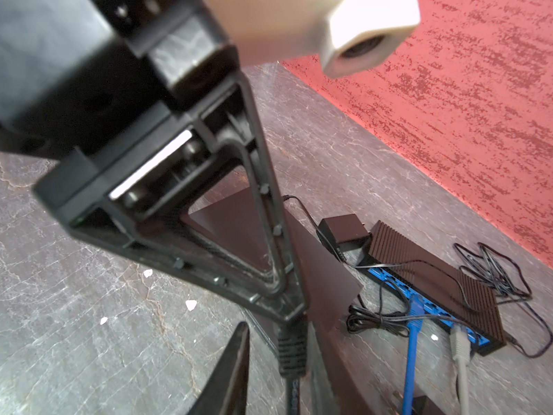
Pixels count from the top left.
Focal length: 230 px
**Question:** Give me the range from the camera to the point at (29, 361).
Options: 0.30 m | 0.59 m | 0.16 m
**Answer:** 0.16 m

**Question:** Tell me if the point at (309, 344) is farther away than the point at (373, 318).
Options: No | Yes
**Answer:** No

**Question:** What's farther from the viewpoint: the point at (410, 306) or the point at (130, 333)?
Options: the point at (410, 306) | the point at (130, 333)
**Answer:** the point at (410, 306)

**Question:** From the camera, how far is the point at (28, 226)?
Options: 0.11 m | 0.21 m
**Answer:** 0.21 m

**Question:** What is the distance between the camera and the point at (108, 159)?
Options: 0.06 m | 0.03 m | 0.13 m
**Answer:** 0.06 m

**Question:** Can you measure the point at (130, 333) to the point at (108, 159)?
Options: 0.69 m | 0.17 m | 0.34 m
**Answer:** 0.17 m

